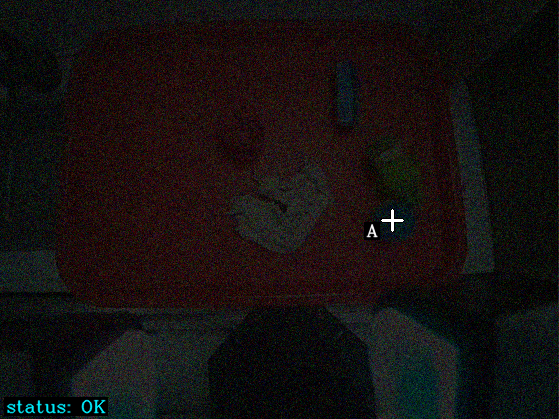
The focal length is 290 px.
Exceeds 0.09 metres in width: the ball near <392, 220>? No
